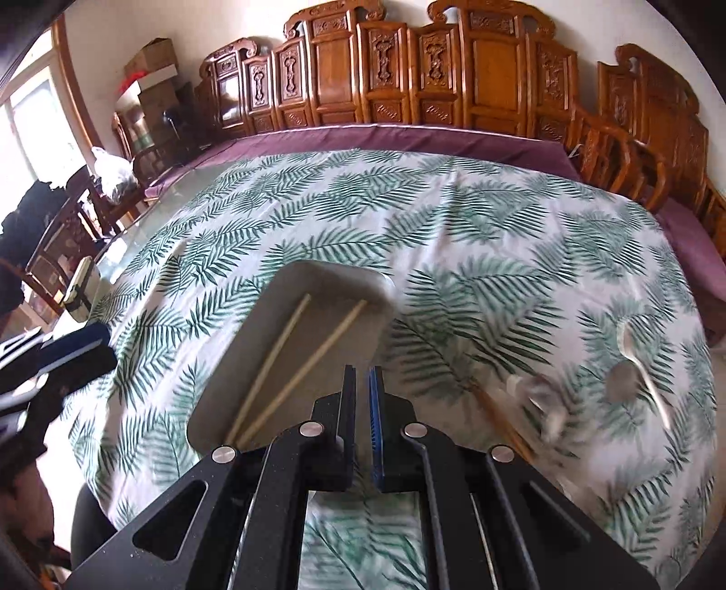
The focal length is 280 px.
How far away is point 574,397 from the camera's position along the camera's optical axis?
197 millimetres

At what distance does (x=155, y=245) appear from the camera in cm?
48.2

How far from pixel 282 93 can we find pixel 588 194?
1409 millimetres

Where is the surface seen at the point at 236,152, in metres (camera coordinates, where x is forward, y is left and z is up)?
(1.118, 0.609, 0.753)

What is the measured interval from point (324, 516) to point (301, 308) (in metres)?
0.21

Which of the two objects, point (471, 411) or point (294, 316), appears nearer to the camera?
point (471, 411)

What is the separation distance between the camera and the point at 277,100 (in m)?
1.12

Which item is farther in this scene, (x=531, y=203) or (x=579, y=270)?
(x=531, y=203)

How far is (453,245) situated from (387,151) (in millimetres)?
337

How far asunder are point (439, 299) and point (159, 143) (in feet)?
6.11

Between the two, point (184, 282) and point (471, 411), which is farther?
point (184, 282)

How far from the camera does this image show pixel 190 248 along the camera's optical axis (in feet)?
1.43

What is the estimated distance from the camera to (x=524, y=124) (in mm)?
790

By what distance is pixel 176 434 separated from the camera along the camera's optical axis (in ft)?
0.76

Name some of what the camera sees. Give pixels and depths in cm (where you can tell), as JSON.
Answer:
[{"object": "grey oblong tray", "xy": [318, 282], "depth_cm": 29.4}, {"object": "bare glass strip", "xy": [136, 227]}]

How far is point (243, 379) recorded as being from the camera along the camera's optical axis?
24.3 centimetres

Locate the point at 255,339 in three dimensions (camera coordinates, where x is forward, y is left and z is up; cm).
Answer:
(25.5, 10.1, -3.1)

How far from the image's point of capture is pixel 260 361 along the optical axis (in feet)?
0.86
